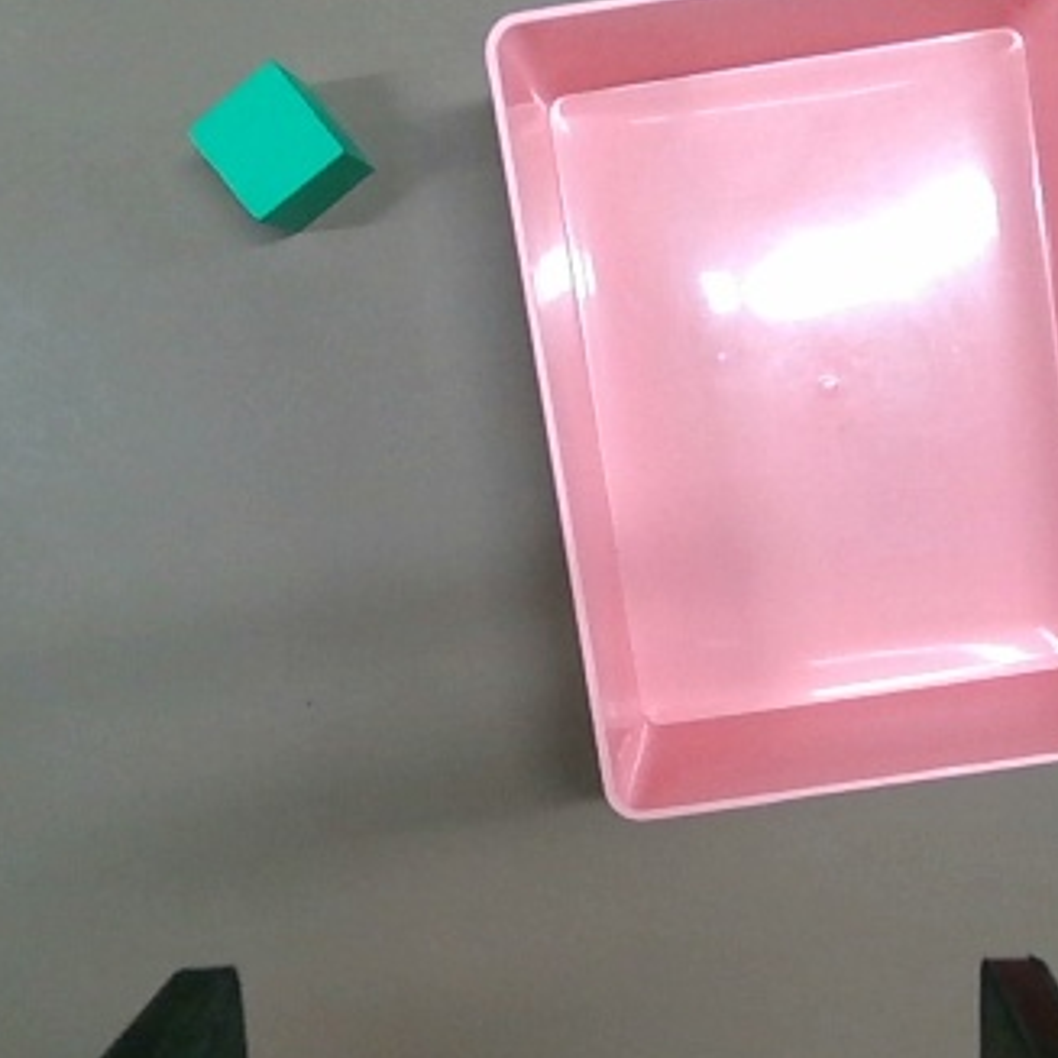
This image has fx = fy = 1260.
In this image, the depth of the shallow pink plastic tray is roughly 57.3 cm.
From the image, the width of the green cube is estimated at 5.2 cm.
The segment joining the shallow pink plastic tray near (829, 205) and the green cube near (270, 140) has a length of 24.6 cm.
